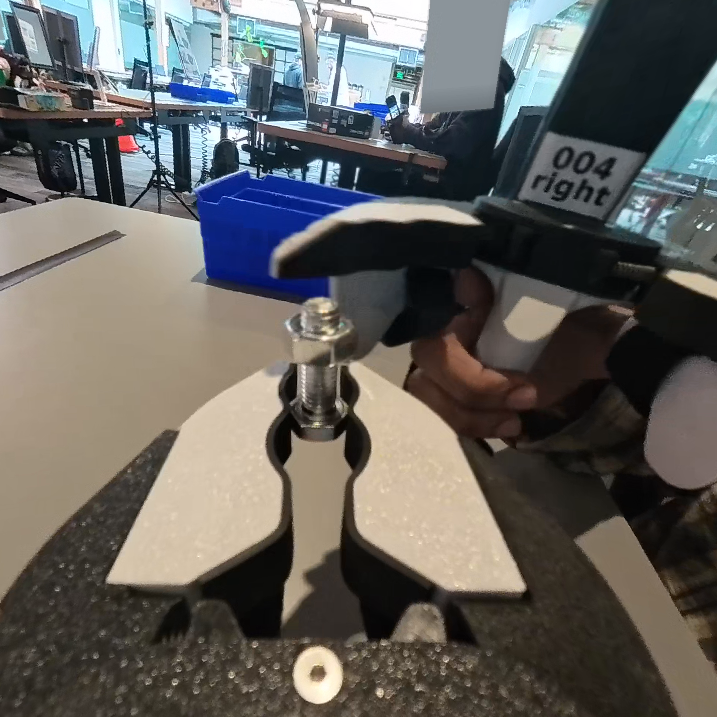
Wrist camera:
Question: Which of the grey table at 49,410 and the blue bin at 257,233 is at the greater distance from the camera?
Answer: blue bin

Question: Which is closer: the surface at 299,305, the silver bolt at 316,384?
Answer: silver bolt at 316,384

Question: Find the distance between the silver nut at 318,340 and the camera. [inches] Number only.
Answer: 3.7

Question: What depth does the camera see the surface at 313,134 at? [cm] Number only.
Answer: 163.7

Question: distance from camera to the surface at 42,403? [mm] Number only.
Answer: 269

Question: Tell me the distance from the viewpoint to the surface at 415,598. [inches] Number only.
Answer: 2.5

